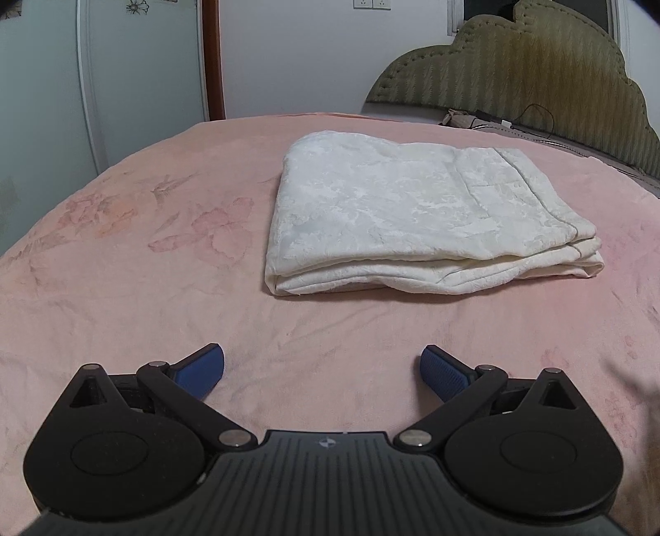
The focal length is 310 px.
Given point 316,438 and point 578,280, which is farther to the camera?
point 578,280

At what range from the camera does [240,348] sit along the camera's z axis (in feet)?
0.501

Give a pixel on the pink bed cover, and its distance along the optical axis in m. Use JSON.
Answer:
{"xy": [143, 289], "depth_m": 0.182}

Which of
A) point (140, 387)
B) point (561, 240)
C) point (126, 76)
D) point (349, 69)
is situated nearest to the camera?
point (140, 387)

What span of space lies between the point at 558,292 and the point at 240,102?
1.619 meters

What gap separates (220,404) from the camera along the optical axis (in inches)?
4.98

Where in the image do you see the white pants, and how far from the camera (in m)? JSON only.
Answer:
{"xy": [420, 218], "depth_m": 0.211}

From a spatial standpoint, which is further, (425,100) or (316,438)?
(425,100)

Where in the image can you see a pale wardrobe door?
(50, 103)

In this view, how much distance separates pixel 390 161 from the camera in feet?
0.920

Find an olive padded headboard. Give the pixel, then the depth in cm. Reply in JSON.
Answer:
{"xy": [536, 69], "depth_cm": 96.9}

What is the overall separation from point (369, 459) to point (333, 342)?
0.101 meters

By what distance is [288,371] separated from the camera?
5.59 inches

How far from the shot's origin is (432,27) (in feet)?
3.306

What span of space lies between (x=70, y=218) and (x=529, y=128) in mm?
1745

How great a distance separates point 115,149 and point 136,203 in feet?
2.427

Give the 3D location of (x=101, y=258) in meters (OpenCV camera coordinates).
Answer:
(-0.189, -0.016, 0.207)

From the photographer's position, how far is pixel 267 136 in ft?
1.610

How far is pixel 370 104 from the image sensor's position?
4.275 feet

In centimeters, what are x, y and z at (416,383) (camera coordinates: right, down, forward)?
(4.3, 5.1, 13.6)

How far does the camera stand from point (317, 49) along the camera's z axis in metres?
1.159
